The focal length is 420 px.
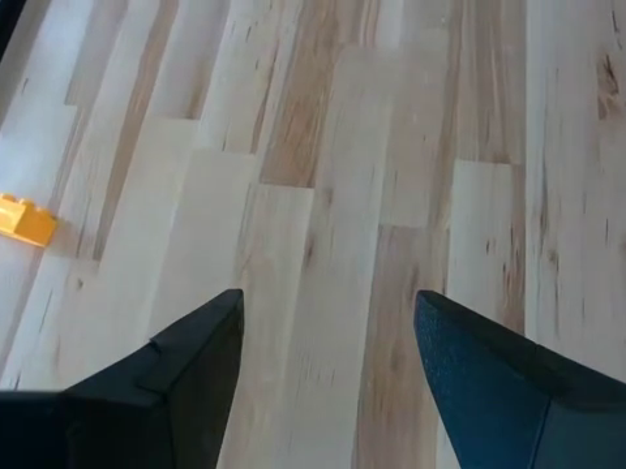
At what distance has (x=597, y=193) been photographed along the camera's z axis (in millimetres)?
265

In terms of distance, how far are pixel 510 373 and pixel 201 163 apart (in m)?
0.261

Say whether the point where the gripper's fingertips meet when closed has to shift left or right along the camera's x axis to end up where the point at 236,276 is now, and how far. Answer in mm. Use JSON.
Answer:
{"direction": "left", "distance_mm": 55}

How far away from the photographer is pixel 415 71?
0.303 metres

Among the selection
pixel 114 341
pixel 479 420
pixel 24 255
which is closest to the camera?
pixel 479 420

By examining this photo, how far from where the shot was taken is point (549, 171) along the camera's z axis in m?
0.271

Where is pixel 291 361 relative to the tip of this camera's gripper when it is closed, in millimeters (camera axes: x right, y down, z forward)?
(-19, 55, 139)

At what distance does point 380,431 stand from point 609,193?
0.200 m

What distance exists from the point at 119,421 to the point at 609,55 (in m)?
0.364

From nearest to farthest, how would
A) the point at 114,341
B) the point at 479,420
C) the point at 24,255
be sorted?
the point at 479,420
the point at 114,341
the point at 24,255

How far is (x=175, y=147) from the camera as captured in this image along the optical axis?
11.79 inches

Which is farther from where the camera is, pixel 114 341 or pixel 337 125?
pixel 337 125

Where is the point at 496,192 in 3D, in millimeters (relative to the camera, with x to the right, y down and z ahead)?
(115, -27, 270)

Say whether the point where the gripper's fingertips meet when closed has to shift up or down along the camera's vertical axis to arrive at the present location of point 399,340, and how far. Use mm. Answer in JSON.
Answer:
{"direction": "down", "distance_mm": 42}

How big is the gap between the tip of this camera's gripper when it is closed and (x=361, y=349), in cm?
14.7

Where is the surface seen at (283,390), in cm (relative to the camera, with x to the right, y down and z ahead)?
(-1.7, 9.1, 24.4)

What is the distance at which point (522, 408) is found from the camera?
0.067 metres

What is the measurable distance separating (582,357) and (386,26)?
10.04 inches

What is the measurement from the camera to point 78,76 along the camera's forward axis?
32.7 centimetres

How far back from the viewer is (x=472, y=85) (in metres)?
0.295

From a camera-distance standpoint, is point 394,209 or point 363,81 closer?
point 394,209

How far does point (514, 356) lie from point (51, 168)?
331 millimetres

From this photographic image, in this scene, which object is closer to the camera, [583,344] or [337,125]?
[583,344]

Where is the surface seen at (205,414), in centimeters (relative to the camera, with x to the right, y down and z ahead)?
(-1.9, 3.1, 7.2)

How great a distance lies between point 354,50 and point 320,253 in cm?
15.6

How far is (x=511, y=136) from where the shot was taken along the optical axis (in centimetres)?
28.1

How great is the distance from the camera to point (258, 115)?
0.302 meters
